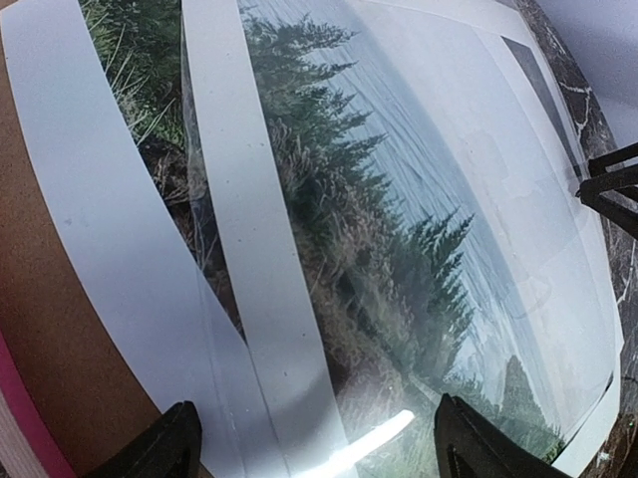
- What's the z-distance of the surface at (186,273) from the camera in centimetres?
- ~10.6 centimetres
- Camera-wise, the surface at (225,327) or the surface at (403,355), which is closer?
- the surface at (225,327)
- I need to know if the surface at (587,367) is closer than 9 centimetres to the camera. Write 1 for yes and 0 for no.
- 0
- distance camera the surface at (125,372)
(in centimetres)
- ~9.3 centimetres
- Am I right that the surface at (599,263) is closer to the camera than the surface at (320,180), or not? Write 1 for yes and 0 for no.
- 0
- Estimate the distance that separates the surface at (587,367) and the surface at (186,273). (in centimetres)
- ~28.0 centimetres
